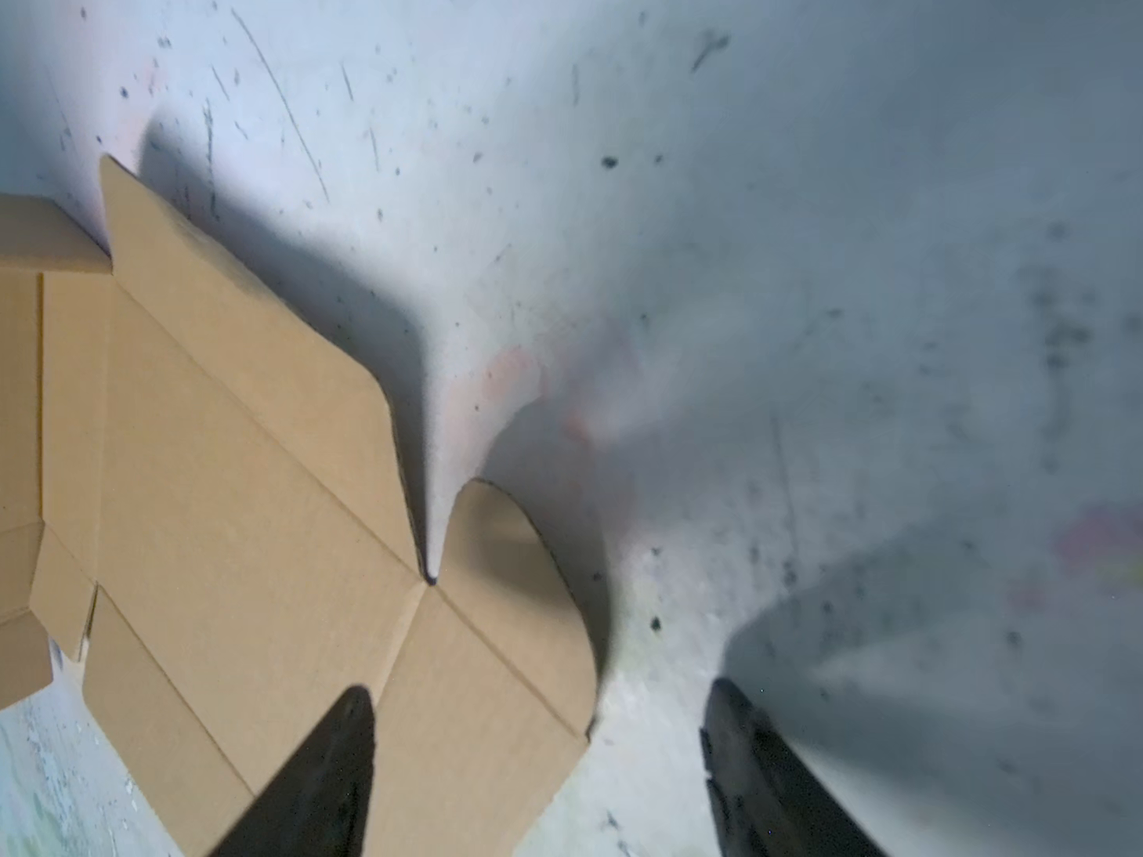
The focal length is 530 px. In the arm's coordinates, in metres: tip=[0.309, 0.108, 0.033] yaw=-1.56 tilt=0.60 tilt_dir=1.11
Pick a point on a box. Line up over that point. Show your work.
Box: at (88, 450)
Spot straight below the gripper: (577, 646)
Error right in the image ≈ -0.215 m
Error up in the image ≈ 0.007 m
Image right, in the arm's axes = (cos(yaw), sin(yaw)) = (cos(-1.56), sin(-1.56)) = (0.011, -1.000)
Image up, in the arm's axes = (-sin(yaw), cos(yaw)) = (1.000, 0.011)
Move = error right · image right + error up · image up = -0.215 · (0.011, -1.000) + 0.007 · (1.000, 0.011) = (0.005, 0.215) m
New position = tip + move = (0.309, 0.108) + (0.005, 0.215) = (0.314, 0.323) m
Distance to move = √(0.005² + 0.215²) = 0.215 m
Lined up before the move (within 0.02 m)? 0.215 ≥ 0.02, so no
